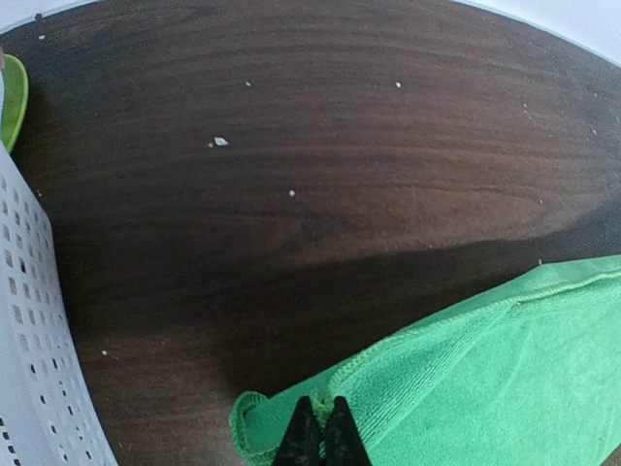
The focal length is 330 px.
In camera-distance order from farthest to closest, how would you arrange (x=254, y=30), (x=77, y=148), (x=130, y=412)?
(x=254, y=30)
(x=77, y=148)
(x=130, y=412)

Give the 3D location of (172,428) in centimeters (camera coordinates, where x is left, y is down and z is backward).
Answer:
(8.2, 10.3, -15.0)

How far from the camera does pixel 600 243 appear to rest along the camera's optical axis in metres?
0.245

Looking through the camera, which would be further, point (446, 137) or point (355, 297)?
point (446, 137)

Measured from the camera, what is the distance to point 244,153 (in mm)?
188

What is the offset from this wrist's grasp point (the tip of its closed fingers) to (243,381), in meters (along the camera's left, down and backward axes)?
(0.042, 0.022, -0.070)

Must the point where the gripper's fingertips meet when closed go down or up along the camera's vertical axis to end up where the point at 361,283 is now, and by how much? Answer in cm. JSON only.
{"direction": "up", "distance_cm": 2.9}

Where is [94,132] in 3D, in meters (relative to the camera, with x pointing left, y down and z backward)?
(0.147, -0.072, -0.171)

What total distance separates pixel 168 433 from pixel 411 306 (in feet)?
0.532

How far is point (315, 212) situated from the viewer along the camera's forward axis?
190mm

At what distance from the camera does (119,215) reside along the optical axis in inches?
6.55

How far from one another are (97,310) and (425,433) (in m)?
0.209

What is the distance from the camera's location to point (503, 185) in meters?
0.226

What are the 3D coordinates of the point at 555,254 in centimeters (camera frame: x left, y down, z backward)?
(-20.0, 1.0, -22.6)

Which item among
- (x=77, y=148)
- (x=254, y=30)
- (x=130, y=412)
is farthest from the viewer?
(x=254, y=30)

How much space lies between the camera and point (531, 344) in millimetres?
201

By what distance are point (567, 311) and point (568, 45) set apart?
39.3 centimetres

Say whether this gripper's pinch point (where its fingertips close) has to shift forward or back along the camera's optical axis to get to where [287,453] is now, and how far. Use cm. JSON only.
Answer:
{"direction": "back", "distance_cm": 3.0}

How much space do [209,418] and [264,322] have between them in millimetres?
64

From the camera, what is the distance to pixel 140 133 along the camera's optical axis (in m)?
0.178

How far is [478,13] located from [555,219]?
9.62 inches

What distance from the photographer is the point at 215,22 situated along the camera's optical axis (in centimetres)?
20.5

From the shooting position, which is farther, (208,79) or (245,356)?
(208,79)

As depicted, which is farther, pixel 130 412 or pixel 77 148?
pixel 77 148

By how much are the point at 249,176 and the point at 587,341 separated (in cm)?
30.9

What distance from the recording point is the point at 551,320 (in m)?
0.209

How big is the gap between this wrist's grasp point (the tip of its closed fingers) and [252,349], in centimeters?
8.4
